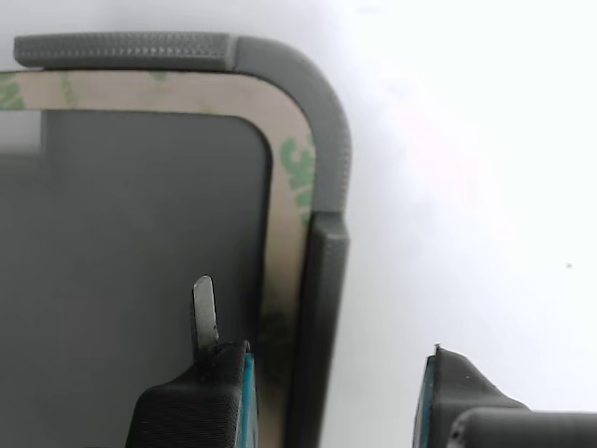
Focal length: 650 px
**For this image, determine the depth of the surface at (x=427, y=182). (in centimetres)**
22.2 cm

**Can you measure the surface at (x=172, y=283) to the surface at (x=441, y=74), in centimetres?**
11.3 cm

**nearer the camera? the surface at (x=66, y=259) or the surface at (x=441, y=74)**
the surface at (x=66, y=259)

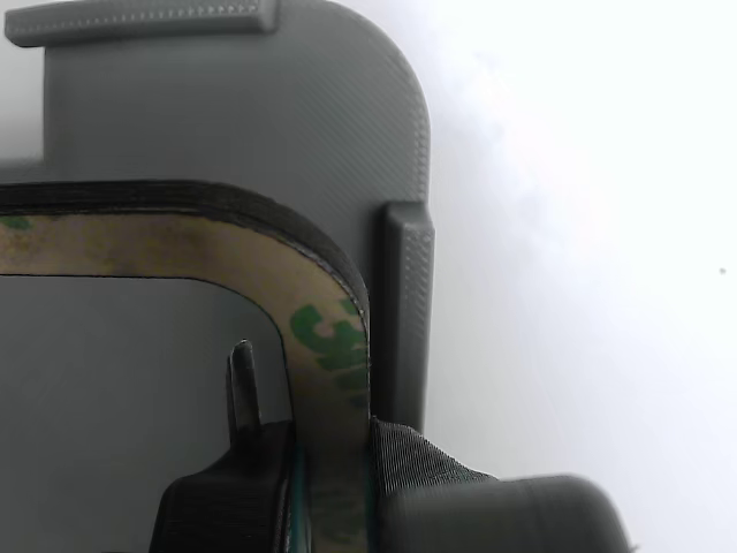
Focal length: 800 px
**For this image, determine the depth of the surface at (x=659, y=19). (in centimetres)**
20.1 cm

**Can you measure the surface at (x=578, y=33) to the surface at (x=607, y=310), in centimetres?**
8.2 cm

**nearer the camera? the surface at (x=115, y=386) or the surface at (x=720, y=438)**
the surface at (x=115, y=386)

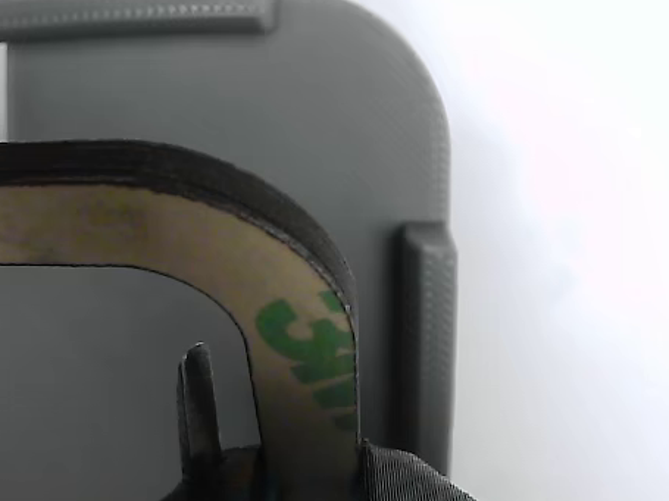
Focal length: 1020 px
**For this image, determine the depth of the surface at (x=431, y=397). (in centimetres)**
17.4 cm

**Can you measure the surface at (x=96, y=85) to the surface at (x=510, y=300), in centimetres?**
11.6 cm

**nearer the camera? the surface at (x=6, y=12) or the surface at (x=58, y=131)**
the surface at (x=6, y=12)

